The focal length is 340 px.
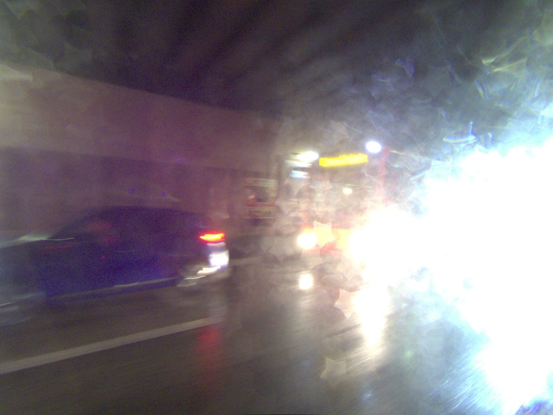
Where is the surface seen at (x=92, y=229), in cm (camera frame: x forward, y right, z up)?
(488, -259, -30)

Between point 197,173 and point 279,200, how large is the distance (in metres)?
3.56

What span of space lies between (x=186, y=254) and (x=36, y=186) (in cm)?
594

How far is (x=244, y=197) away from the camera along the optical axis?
502 inches

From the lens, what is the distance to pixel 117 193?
10157 millimetres

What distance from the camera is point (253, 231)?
1305cm

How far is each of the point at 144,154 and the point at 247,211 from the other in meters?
4.11

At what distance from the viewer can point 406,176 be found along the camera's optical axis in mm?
8283

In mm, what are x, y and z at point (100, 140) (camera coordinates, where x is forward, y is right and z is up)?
(9828, -4998, 1825)

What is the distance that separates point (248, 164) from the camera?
42.1ft

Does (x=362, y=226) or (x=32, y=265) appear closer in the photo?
(x=32, y=265)

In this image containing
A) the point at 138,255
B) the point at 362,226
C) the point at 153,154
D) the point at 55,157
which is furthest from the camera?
the point at 153,154

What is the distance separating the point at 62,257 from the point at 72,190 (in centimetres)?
575

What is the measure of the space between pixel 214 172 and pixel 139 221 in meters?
6.89

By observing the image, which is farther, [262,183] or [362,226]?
[262,183]

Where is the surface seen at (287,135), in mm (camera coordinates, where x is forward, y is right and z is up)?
(13911, 470, 2829)

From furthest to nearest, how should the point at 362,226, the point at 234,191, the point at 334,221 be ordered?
1. the point at 234,191
2. the point at 334,221
3. the point at 362,226

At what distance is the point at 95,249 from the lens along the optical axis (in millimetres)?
4818

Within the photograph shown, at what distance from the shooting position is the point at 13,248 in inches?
169

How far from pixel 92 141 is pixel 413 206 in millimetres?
8874

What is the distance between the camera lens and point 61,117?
30.3 feet

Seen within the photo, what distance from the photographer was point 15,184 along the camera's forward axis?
8751 mm

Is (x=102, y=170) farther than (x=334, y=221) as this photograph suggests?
Yes
